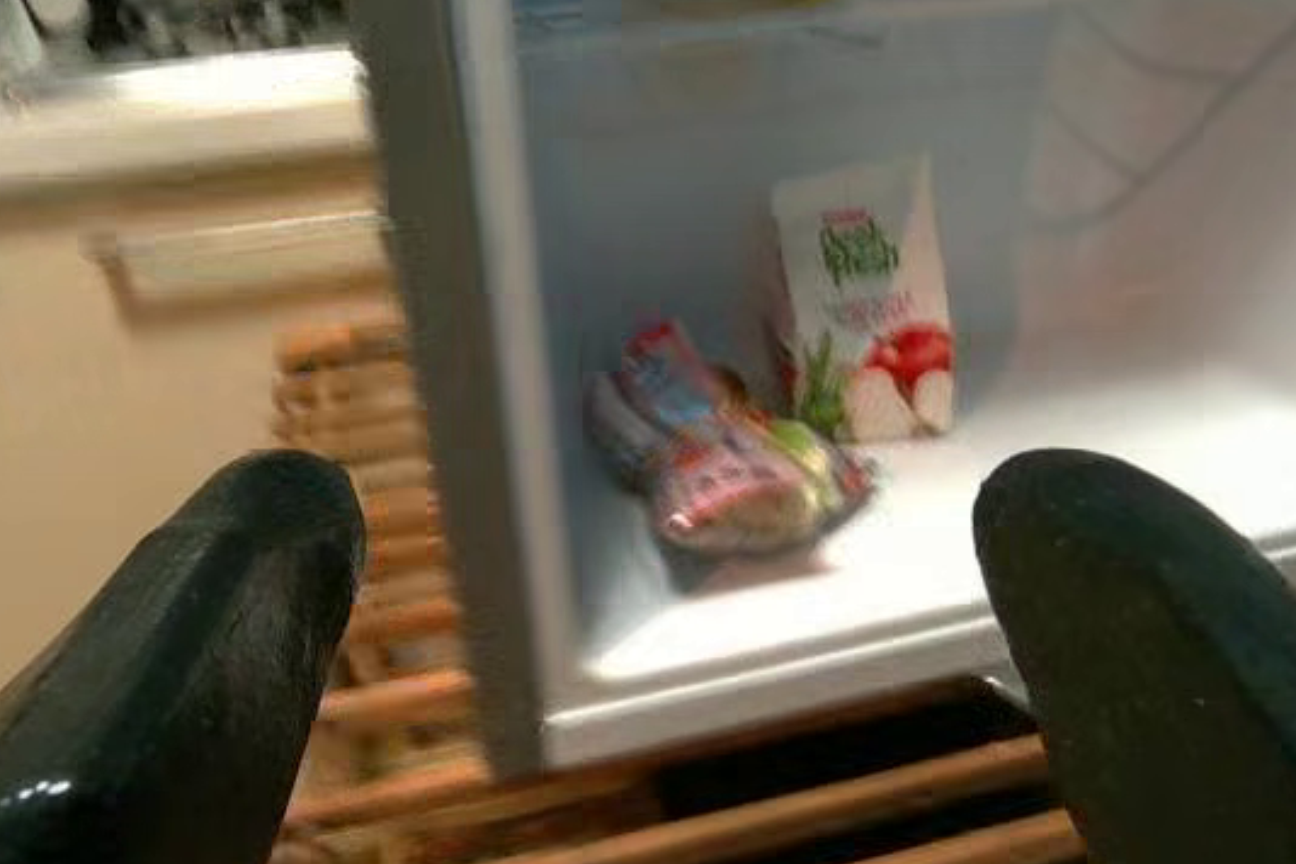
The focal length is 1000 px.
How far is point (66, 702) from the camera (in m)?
0.061
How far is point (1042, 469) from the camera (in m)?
0.096
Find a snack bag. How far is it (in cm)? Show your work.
Position in the image: (865, 338)
Edges: (842, 171), (879, 441)
Span in pixels = √((879 − 842)² + (441 − 171)²) = 273 px
Physical span ≈ 11.5 cm
Depth = focal length × physical span / span in pixels = 1000 × 11.5 / 273 = 42.1 cm
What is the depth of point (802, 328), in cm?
41.3
